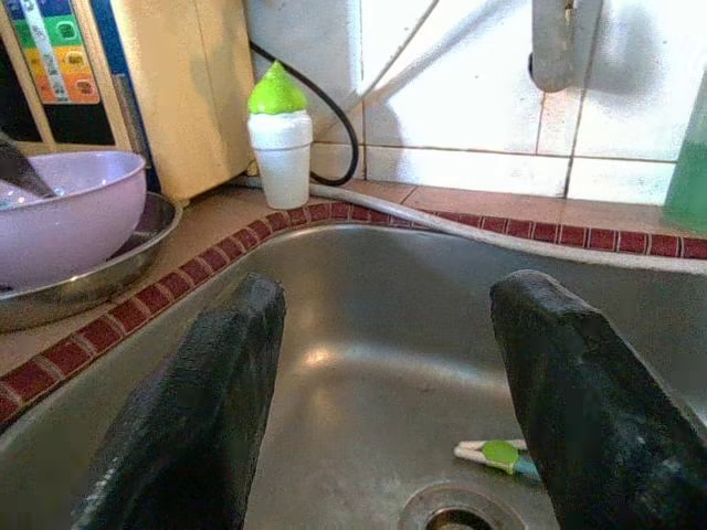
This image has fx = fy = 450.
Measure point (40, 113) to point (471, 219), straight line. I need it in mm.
approx 363 mm

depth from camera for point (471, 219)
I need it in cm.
Depth: 36.3 cm.

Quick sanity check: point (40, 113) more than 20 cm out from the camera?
yes

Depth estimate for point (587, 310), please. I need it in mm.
Roughly 76 mm.

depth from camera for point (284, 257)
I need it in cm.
Around 37.6 cm.

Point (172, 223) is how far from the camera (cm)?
About 28.9 cm.

